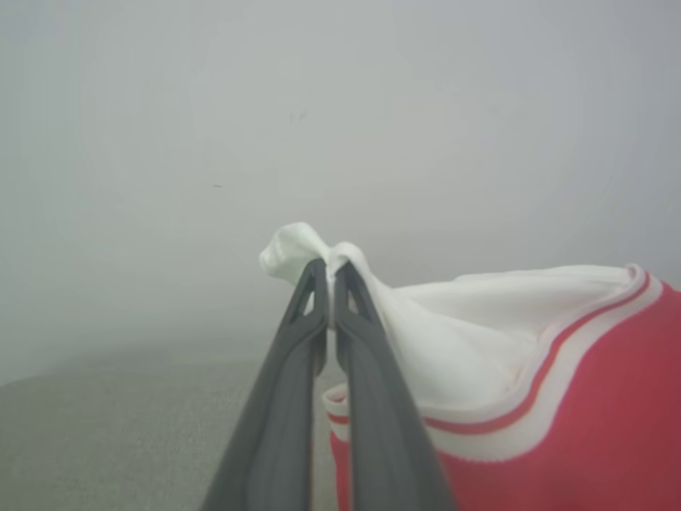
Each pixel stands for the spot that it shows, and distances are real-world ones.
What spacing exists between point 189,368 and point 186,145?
245 mm

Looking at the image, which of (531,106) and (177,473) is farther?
(531,106)

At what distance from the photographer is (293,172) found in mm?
400

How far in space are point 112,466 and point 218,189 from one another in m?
0.282

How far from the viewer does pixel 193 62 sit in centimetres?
34.8

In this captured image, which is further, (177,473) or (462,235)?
(462,235)

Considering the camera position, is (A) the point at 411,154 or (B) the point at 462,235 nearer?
(A) the point at 411,154

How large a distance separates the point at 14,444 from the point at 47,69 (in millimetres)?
360

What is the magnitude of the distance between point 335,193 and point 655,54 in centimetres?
39.3

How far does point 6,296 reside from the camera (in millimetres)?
437

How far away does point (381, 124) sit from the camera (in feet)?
1.262

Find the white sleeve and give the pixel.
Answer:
[460,333]

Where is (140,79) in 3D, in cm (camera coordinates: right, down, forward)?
(-20.9, -18.3, 35.2)

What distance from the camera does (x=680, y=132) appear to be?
39.9cm

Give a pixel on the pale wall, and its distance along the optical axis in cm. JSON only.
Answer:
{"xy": [175, 142], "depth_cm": 37.9}

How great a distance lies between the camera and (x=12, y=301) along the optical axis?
44.0 centimetres

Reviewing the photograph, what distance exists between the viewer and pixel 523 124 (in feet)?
1.284

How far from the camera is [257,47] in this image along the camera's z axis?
13.63 inches

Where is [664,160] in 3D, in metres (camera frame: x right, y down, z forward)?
(0.409, -0.119, 0.415)
